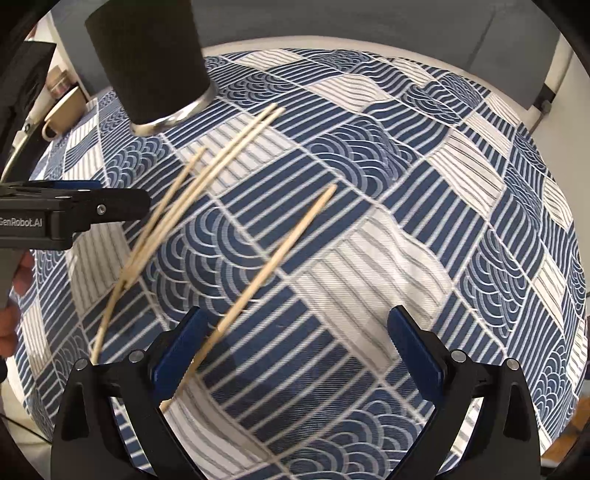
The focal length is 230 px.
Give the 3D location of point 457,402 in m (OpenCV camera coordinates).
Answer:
(0.048, 0.046, 0.041)

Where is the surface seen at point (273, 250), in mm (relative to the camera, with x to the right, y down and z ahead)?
(-12, 3, 129)

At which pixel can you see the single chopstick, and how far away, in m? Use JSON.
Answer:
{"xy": [266, 273], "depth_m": 0.124}

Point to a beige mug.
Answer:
(63,112)

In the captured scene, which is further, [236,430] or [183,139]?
[183,139]

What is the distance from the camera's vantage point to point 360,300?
0.383ft

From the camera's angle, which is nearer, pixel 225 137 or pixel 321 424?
pixel 321 424

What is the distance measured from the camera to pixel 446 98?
0.685 feet

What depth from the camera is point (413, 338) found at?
0.262ft

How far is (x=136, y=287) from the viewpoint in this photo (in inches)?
4.77

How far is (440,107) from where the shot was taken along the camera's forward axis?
0.19 metres

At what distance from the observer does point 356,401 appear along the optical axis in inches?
3.74

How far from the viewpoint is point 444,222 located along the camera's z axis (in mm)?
135

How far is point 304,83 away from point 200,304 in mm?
242

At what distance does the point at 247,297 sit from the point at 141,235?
0.09 metres

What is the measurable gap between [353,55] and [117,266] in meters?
0.39

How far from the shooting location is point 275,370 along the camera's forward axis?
103 millimetres

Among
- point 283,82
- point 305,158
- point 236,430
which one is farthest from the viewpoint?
point 283,82

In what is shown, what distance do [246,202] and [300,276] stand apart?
2.35 inches
